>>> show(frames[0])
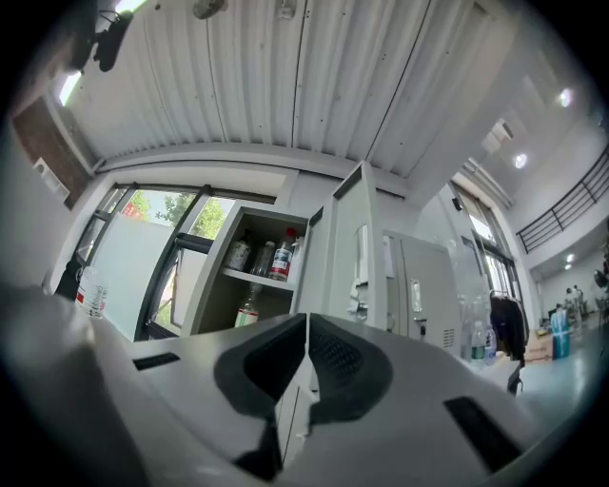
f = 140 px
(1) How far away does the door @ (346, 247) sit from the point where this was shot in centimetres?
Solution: roughly 24.3 cm
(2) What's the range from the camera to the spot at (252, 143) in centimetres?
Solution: roughly 123.6 cm
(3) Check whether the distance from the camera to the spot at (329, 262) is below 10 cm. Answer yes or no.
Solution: no
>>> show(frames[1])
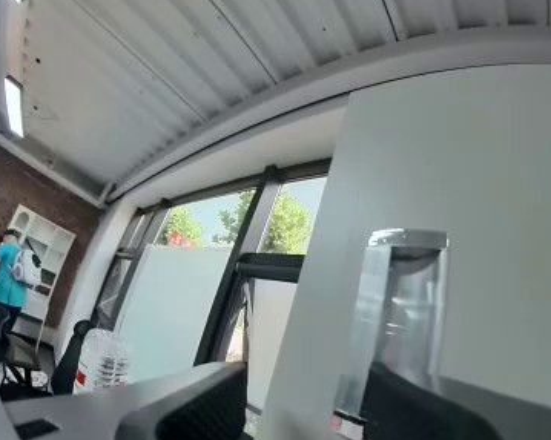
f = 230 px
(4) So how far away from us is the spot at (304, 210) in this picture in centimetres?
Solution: roughly 134.3 cm
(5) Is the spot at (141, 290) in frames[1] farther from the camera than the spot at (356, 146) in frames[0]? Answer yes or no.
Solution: yes
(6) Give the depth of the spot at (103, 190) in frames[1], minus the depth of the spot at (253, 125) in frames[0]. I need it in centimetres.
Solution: 247.7 cm
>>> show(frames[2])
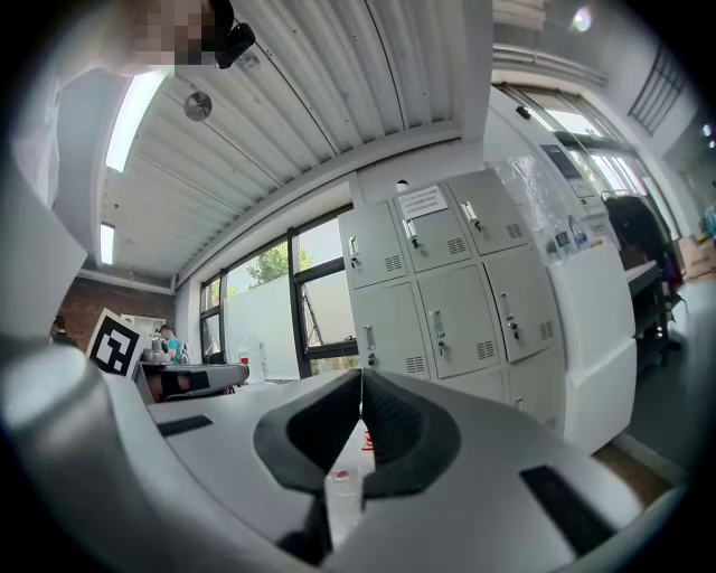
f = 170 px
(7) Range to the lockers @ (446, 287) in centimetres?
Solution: roughly 65.7 cm
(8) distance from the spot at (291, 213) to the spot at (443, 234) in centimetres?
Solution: roughly 169.4 cm
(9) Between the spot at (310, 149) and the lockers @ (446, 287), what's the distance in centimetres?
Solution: roughly 173.7 cm
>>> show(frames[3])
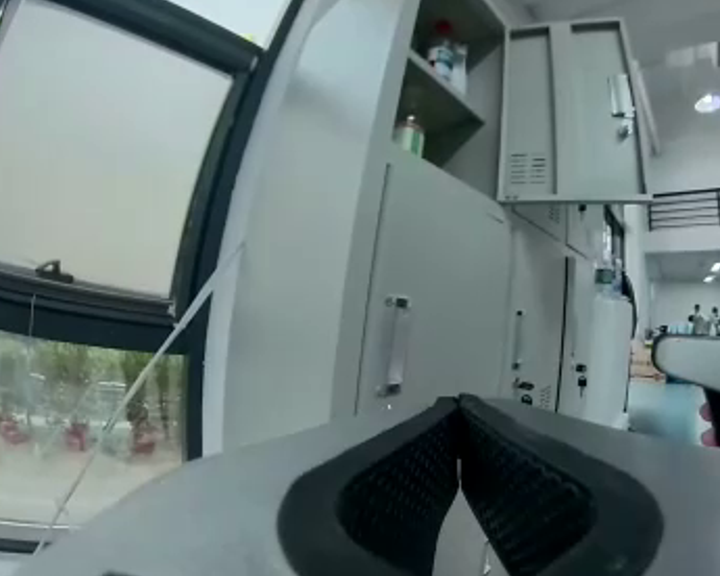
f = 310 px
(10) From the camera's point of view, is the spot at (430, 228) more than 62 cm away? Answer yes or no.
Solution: no
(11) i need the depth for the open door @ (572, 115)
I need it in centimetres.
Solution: roughly 41.4 cm
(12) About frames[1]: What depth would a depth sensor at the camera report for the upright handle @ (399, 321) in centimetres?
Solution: roughly 9.3 cm
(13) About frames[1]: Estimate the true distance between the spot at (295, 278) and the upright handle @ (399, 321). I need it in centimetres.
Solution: roughly 96.5 cm
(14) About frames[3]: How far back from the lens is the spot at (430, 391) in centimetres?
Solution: roughly 38.7 cm
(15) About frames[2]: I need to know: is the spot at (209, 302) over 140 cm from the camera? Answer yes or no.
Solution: yes
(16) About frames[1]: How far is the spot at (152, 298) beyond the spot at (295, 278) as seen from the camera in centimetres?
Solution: roughly 86.5 cm
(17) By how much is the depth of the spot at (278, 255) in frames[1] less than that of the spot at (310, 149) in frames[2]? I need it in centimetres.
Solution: 20.8 cm
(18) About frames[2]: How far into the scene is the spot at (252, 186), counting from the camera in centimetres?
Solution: roughly 156.2 cm
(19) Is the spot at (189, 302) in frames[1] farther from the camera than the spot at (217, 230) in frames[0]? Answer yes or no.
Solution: yes
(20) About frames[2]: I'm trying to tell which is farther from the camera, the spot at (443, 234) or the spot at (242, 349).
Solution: the spot at (242, 349)
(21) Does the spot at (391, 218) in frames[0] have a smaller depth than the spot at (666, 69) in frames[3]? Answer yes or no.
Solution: yes
